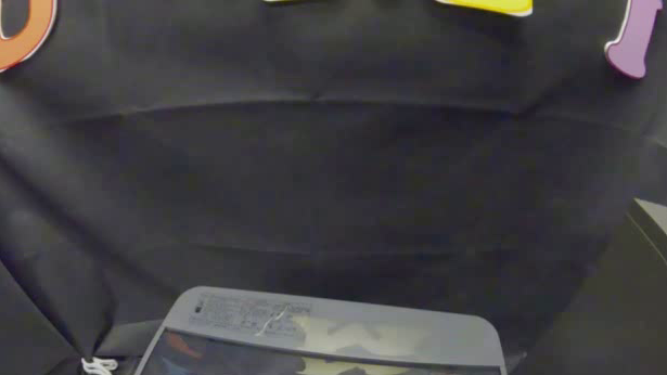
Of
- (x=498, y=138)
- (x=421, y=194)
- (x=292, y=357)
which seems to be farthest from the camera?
(x=421, y=194)

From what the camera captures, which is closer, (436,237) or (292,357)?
(292,357)

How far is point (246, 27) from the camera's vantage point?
431 millimetres

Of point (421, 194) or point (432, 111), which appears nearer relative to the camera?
point (432, 111)

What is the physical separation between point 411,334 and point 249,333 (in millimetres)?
151

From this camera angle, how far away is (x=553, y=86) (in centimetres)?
45.7

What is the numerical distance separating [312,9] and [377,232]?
0.460 metres

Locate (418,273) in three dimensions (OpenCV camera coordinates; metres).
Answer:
(0.184, 0.207, 0.718)

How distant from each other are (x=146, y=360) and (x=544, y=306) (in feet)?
3.143

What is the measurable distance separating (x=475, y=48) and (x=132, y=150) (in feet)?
1.898

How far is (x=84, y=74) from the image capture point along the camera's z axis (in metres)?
0.449

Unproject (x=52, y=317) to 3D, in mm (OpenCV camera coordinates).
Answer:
(-837, 383, 711)

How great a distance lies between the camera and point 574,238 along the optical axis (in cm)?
64.6

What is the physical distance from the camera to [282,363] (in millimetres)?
272

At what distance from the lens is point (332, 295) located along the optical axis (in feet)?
2.510

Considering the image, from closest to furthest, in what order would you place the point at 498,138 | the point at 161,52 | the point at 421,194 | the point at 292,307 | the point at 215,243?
the point at 292,307 → the point at 161,52 → the point at 498,138 → the point at 421,194 → the point at 215,243

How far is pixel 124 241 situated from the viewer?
0.679 m

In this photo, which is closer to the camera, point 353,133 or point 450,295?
point 353,133

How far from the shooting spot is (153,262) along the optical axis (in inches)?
28.37

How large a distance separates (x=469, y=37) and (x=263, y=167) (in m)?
0.399

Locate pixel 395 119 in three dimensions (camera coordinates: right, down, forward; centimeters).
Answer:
(9.2, -11.9, 51.3)

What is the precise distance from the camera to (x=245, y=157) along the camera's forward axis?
0.558 m

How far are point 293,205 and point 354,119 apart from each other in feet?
0.684
